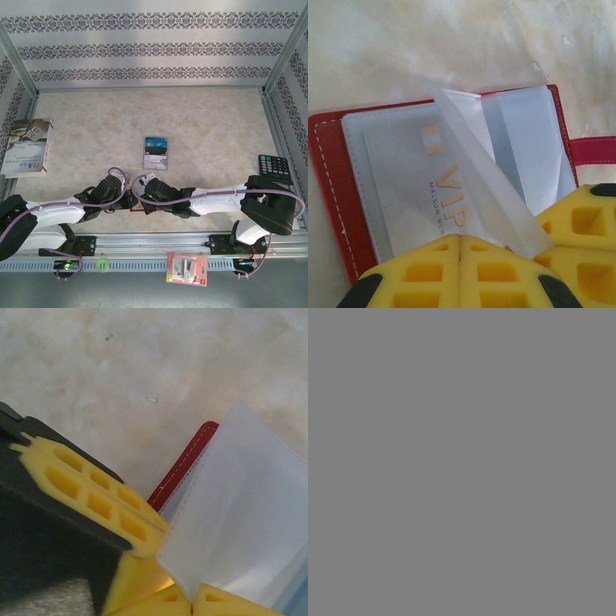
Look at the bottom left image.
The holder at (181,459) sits 2.7 inches from the gripper's fingertips.
